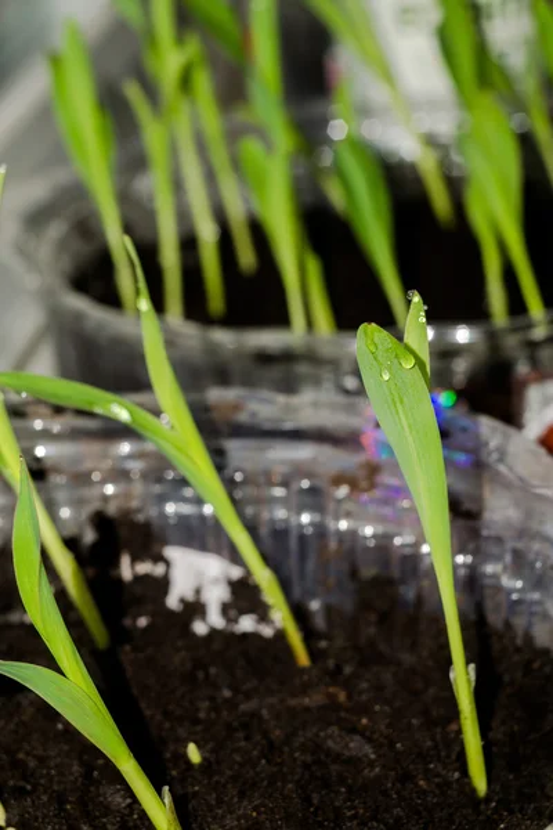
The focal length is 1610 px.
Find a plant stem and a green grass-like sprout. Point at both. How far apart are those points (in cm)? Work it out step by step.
Plant stem: at (223, 163), depth ≈ 45.0 cm
Green grass-like sprout: at (423, 483), depth ≈ 24.8 cm
Difference across the image ≈ 8.9 cm
Depth difference = 45.0 − 24.8 = 20.2 cm
Distance = √(difference across the image² + depth difference²) = √(8.9² + 20.2²) = 22.1 cm
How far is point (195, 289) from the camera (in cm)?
46.3
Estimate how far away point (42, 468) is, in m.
0.333
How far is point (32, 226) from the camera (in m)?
0.438
